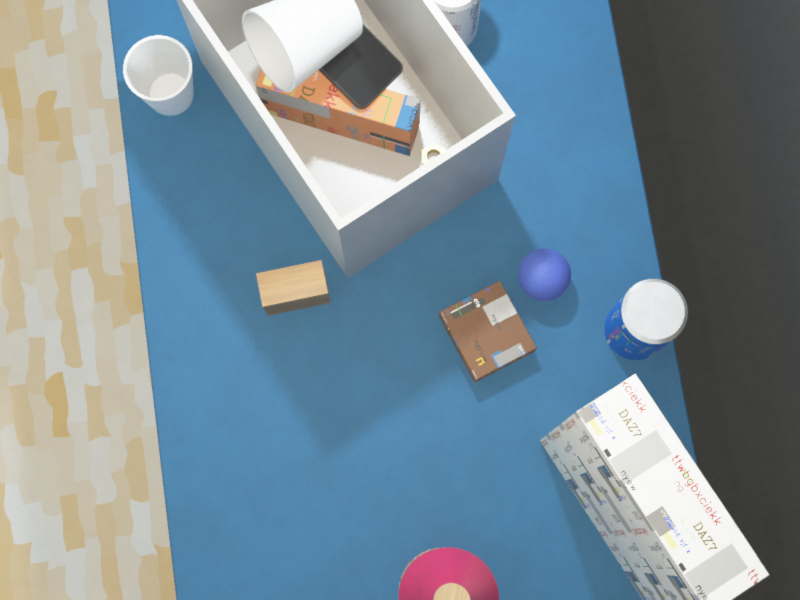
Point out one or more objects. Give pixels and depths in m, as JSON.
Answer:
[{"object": "ball", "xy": [544, 274], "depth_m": 1.380}, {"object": "cup", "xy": [160, 74], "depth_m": 1.472}]

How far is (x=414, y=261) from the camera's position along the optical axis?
4.724 feet

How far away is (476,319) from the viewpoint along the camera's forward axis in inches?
55.09

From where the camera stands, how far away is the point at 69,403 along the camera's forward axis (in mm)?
2041

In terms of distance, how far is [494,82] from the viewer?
147.8 centimetres

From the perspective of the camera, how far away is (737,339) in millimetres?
1581

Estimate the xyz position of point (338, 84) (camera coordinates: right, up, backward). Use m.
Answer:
(-0.064, 0.224, -1.364)

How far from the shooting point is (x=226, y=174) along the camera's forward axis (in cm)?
145.8

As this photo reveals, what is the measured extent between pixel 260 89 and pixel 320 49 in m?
0.118

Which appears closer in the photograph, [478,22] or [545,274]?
[545,274]

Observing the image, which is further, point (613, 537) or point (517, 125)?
point (517, 125)

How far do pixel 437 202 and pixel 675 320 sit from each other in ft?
0.895

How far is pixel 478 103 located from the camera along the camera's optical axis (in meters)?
1.305

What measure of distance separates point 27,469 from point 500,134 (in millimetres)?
1090

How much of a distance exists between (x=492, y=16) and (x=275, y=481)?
1.887 ft

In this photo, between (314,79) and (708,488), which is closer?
(708,488)

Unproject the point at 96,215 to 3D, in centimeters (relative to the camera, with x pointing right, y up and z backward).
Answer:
(-48.4, 13.5, -209.7)

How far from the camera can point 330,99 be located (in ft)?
4.521
